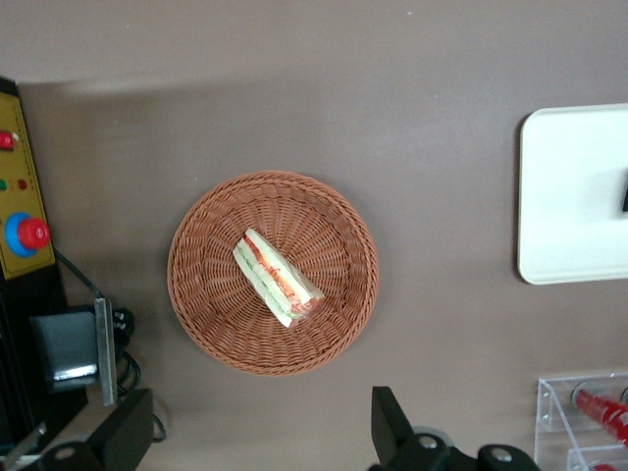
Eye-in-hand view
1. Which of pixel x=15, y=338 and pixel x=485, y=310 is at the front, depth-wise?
pixel x=15, y=338
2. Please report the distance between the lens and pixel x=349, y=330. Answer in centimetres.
55.1
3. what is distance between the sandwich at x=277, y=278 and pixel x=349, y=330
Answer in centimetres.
14.0
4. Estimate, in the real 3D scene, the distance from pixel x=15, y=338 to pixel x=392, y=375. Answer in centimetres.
52.7
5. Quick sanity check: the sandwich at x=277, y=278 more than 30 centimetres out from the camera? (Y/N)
Y
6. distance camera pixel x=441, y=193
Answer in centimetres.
58.0
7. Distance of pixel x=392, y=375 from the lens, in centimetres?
61.6
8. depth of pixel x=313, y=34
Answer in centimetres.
54.1
